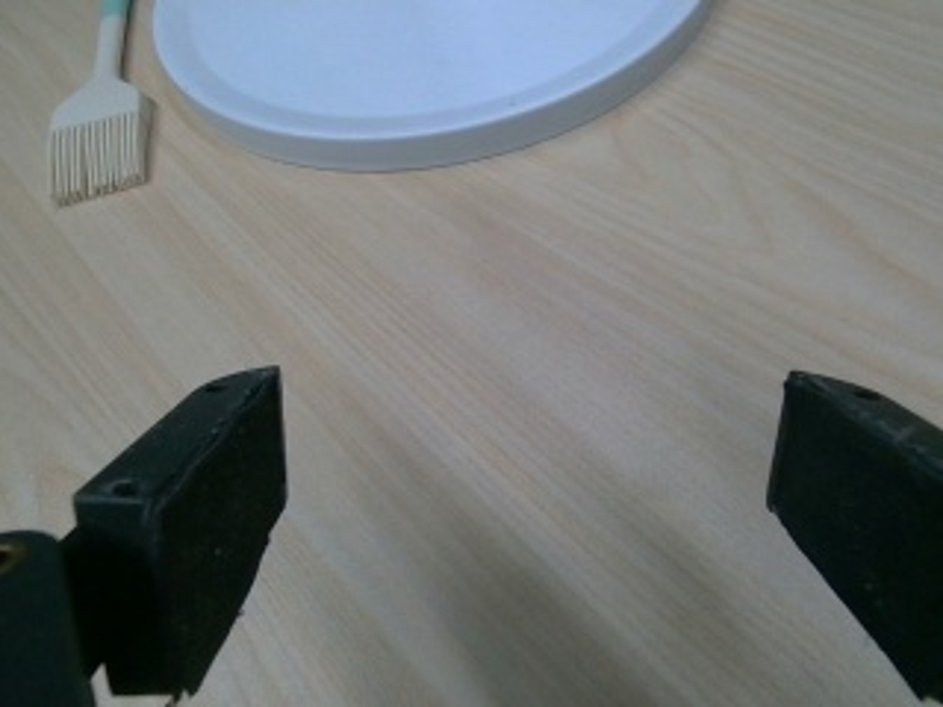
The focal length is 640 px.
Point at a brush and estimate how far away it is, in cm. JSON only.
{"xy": [98, 125], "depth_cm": 20.7}
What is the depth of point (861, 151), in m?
0.171
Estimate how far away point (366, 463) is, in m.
0.143
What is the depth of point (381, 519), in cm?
13.6
